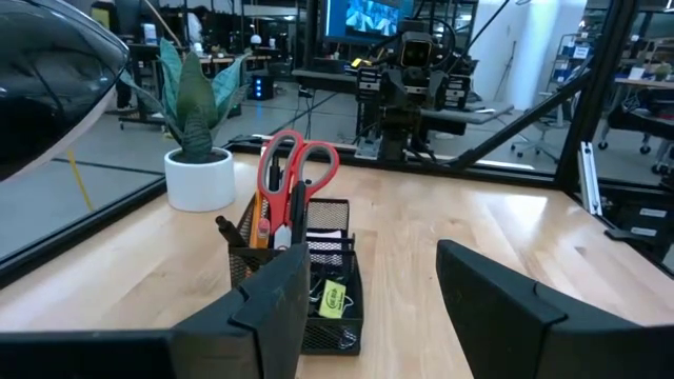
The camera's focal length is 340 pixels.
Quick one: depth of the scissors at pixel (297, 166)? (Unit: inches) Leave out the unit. 12.2
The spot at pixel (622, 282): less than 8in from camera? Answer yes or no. no
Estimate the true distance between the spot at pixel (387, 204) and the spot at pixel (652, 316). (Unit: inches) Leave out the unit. 13.7
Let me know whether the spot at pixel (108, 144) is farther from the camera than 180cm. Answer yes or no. yes
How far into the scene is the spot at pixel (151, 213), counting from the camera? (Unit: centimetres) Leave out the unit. 48.3
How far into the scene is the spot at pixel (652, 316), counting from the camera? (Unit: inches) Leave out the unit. 13.9
